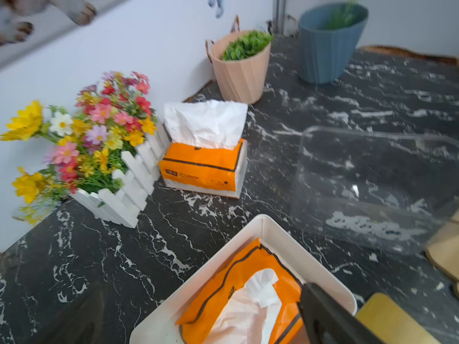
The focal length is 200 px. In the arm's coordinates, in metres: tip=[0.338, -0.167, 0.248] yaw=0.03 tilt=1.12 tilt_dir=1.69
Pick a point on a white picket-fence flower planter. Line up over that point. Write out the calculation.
White picket-fence flower planter: at (121, 208)
Where the gripper would land: (233, 321)
Error right in the picture ~ -0.184 m
Error up in the picture ~ 0.160 m
Picture right, in the arm's axes = (cos(yaw), sin(yaw)) = (cos(0.03), sin(0.03)) = (1.000, 0.030)
Picture up, in the arm's axes = (-sin(yaw), cos(yaw)) = (-0.030, 1.000)
Move = error right * picture right + error up * picture up = -0.184 * (1.000, 0.030) + 0.160 * (-0.030, 1.000) = (-0.189, 0.154) m
Target = tip + move = (0.338, -0.167) + (-0.189, 0.154) = (0.149, -0.013) m
Length of the move = sqrt((-0.189)**2 + 0.154**2) = 0.244 m
Lined up already (within 0.02 m)? 0.244 >= 0.02, so no
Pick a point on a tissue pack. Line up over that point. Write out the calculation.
Tissue pack: at (198, 169)
Where the gripper would land: (233, 321)
Error right in the picture ~ -0.046 m
Error up in the picture ~ 0.214 m
Picture right, in the arm's axes = (cos(yaw), sin(yaw)) = (cos(0.03), sin(0.03)) = (1.000, 0.030)
Picture up, in the arm's axes = (-sin(yaw), cos(yaw)) = (-0.030, 1.000)
Move = error right * picture right + error up * picture up = -0.046 * (1.000, 0.030) + 0.214 * (-0.030, 1.000) = (-0.052, 0.213) m
Target = tip + move = (0.338, -0.167) + (-0.052, 0.213) = (0.286, 0.046) m
Length of the move = sqrt((-0.052)**2 + 0.213**2) = 0.219 m
Lined up already (within 0.02 m)? 0.219 >= 0.02, so no
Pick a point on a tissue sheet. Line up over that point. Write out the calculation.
Tissue sheet: at (206, 125)
Where the gripper would land: (233, 321)
Error right in the picture ~ -0.021 m
Error up in the picture ~ 0.266 m
Picture right, in the arm's axes = (cos(yaw), sin(yaw)) = (cos(0.03), sin(0.03)) = (1.000, 0.030)
Picture up, in the arm's axes = (-sin(yaw), cos(yaw)) = (-0.030, 1.000)
Move = error right * picture right + error up * picture up = -0.021 * (1.000, 0.030) + 0.266 * (-0.030, 1.000) = (-0.029, 0.265) m
Target = tip + move = (0.338, -0.167) + (-0.029, 0.265) = (0.309, 0.098) m
Length of the move = sqrt((-0.029)**2 + 0.265**2) = 0.267 m
Lined up already (within 0.02 m)? 0.267 >= 0.02, so no
